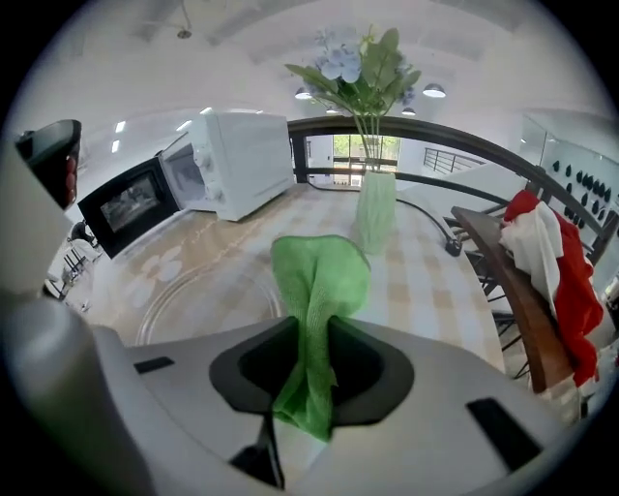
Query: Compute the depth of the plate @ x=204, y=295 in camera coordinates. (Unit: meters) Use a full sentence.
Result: The depth of the plate @ x=204, y=295 is 0.181 meters.
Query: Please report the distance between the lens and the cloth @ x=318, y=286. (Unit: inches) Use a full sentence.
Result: The range from the camera to the cloth @ x=318, y=286 is 4.2 inches.
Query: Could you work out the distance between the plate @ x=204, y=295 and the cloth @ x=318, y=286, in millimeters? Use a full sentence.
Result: The distance separating the plate @ x=204, y=295 and the cloth @ x=318, y=286 is roughly 186 millimeters.
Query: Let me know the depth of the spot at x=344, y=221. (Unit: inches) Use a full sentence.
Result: From the viewpoint of this photo, the spot at x=344, y=221 is 12.4 inches away.
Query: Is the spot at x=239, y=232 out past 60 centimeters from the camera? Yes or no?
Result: no
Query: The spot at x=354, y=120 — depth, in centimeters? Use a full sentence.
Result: The estimated depth of the spot at x=354, y=120 from the camera is 45.4 centimeters.
